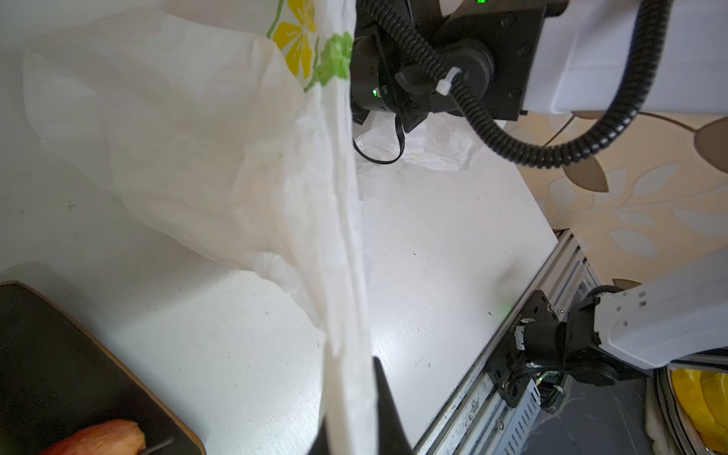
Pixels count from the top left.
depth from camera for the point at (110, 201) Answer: The point at (110, 201) sits about 237 mm away.
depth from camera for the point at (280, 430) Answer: The point at (280, 430) sits about 250 mm away.
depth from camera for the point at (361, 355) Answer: The point at (361, 355) sits about 72 mm away.
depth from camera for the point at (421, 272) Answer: The point at (421, 272) sits about 374 mm away.
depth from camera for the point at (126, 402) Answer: The point at (126, 402) sits about 199 mm away.
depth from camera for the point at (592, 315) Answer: The point at (592, 315) sits about 315 mm away.
